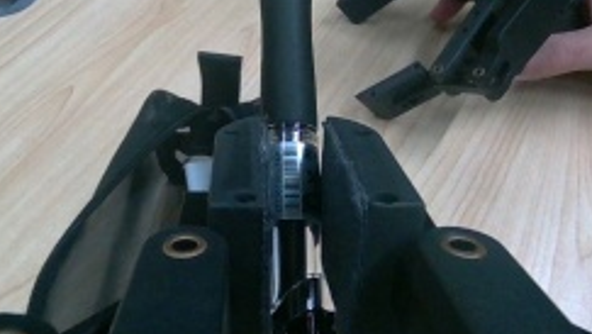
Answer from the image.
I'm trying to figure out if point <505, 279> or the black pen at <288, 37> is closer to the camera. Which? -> Pretty sure it's point <505, 279>.
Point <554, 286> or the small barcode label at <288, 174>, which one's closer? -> That's the small barcode label at <288, 174>.
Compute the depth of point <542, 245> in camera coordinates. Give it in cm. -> The depth is 27.2 centimetres.
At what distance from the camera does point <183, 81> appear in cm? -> The camera is 31.3 centimetres from point <183, 81>.
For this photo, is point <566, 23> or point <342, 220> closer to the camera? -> That would be point <342, 220>.
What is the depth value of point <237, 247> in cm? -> Roughly 7.9 centimetres.
